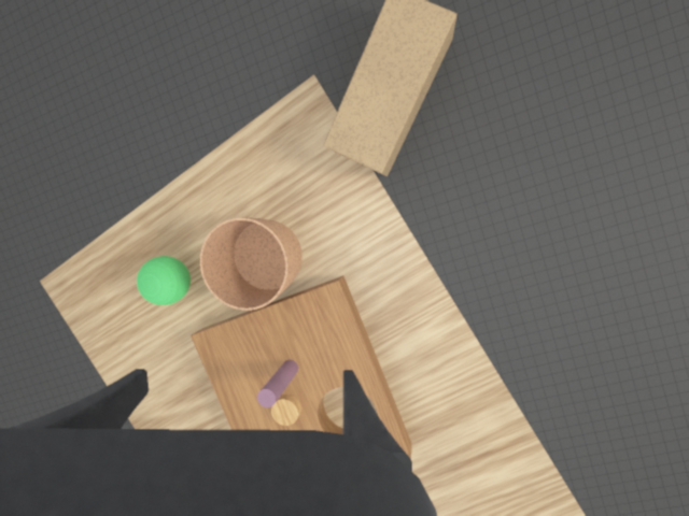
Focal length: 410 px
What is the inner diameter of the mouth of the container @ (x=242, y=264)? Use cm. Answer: Around 6.2 centimetres.
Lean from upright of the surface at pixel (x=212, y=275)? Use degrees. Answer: Around 3°.
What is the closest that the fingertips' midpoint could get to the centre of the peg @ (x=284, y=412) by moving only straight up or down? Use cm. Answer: Around 11.7 centimetres.
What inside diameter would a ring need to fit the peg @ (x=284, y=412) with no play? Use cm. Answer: Around 2.2 centimetres.
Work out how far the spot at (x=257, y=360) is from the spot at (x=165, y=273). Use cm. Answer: Around 9.8 centimetres.
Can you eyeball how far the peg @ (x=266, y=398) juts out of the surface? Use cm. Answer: Around 5.1 centimetres.
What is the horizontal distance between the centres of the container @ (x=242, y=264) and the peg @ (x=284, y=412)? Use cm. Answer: Around 12.0 centimetres.
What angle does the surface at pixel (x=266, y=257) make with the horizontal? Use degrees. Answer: Around 0°.
